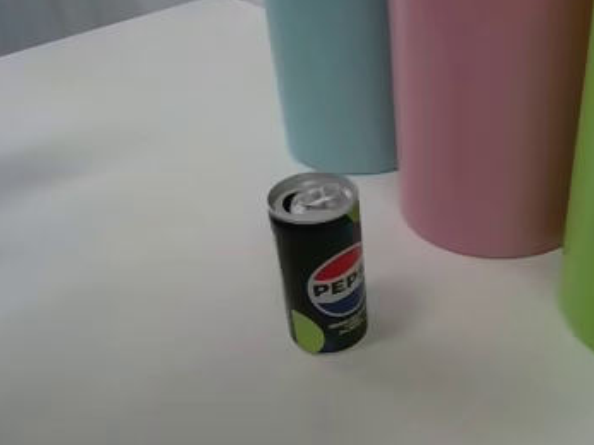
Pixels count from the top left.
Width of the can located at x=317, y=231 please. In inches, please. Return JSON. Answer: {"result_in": 1.8}
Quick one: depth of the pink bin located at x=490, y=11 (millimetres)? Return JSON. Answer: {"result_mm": 378}
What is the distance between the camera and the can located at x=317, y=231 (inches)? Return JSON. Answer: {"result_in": 14.3}
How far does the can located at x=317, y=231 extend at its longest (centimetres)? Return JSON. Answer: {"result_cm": 10.9}
